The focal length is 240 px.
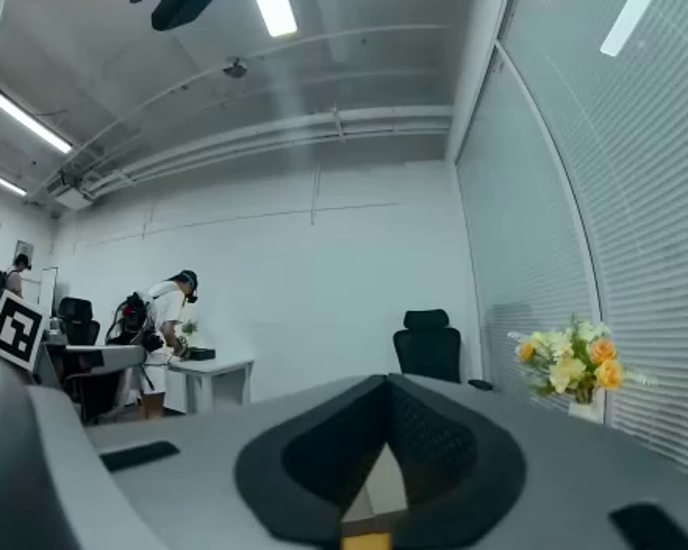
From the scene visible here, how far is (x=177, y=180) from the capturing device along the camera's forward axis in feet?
9.15

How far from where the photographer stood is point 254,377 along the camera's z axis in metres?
2.01

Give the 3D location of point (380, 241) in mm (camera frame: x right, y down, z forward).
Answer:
(314, -291, 2007)

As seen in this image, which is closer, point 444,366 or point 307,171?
point 444,366

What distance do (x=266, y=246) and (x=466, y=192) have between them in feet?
5.98

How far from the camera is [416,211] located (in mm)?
1990

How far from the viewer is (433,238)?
6.257ft

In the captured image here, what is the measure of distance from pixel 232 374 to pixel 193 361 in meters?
0.37

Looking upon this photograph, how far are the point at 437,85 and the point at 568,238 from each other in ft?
7.29

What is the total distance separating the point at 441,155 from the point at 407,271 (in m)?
1.26

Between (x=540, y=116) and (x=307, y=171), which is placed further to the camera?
(x=307, y=171)

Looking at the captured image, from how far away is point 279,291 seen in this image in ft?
6.95

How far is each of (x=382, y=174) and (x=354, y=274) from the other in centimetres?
102.2

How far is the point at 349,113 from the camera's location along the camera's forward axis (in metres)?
1.67

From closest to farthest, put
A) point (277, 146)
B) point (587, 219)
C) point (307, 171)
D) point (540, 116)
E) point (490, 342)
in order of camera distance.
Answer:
point (587, 219) → point (540, 116) → point (490, 342) → point (277, 146) → point (307, 171)

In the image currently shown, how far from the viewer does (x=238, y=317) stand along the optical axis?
2154mm

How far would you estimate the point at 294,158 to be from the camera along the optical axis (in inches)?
94.88

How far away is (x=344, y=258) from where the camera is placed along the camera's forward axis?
204.4 centimetres

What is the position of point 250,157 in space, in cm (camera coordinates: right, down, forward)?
(-112.8, -135.6, 256.2)

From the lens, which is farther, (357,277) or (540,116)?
(357,277)

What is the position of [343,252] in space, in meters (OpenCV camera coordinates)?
(-0.009, -0.197, 2.061)

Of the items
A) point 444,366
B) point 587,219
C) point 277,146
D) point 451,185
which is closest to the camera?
point 587,219

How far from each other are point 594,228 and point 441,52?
7.090 feet
